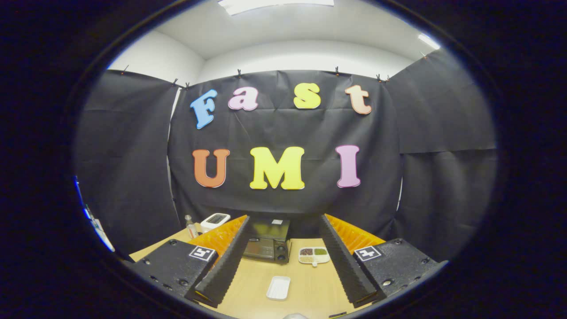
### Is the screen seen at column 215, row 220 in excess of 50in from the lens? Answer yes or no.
no

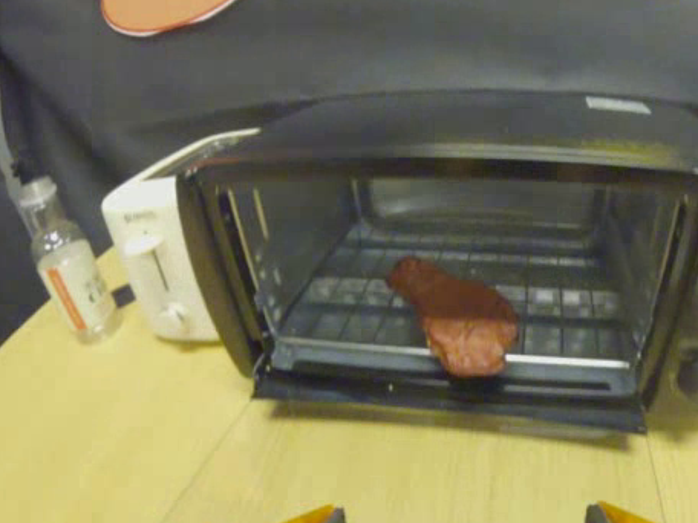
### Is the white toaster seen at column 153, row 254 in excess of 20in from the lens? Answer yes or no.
no

